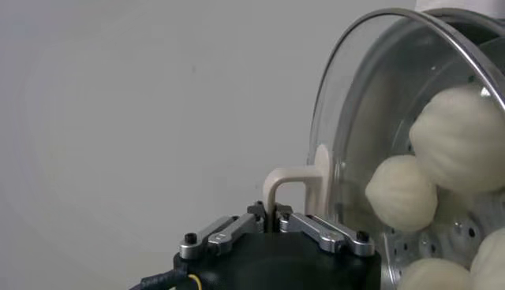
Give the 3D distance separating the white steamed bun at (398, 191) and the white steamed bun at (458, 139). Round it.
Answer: 9 cm
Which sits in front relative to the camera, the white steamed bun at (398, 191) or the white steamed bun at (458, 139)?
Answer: The white steamed bun at (458, 139)
